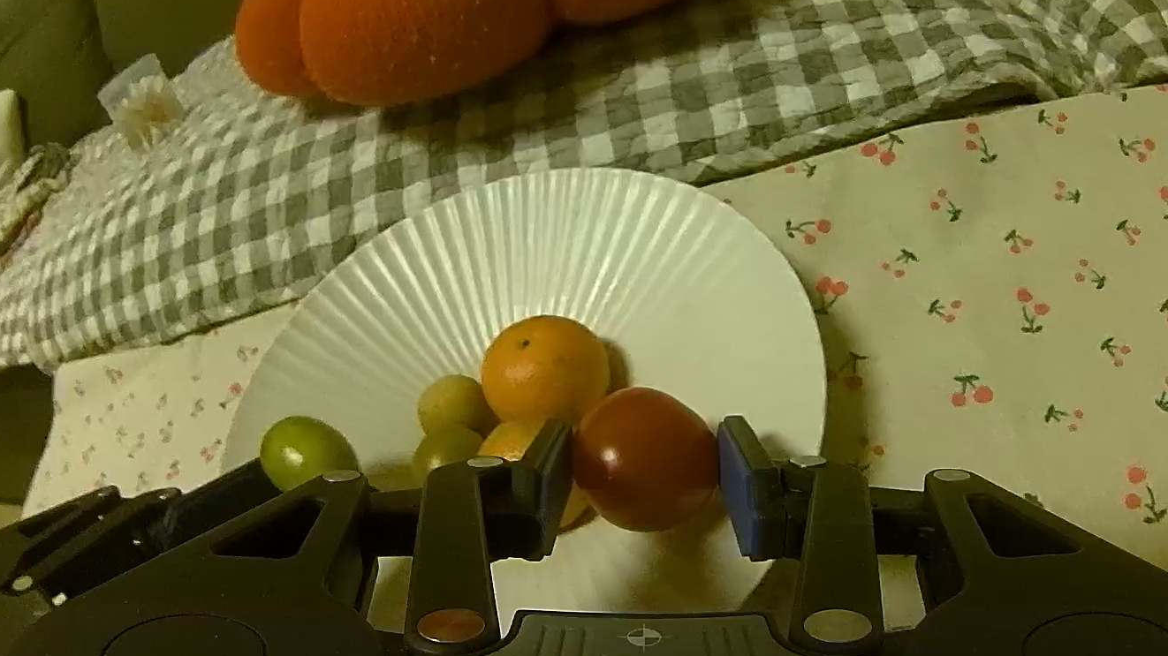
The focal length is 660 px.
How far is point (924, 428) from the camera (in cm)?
18.3
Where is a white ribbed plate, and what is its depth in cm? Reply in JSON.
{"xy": [557, 239], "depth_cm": 24.8}
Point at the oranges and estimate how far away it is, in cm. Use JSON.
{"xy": [544, 367], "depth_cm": 19.8}
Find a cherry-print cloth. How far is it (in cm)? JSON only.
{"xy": [1088, 283], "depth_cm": 19.5}
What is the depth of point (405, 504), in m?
0.089
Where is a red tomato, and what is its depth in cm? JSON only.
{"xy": [646, 464], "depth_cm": 12.8}
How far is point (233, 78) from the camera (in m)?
0.524
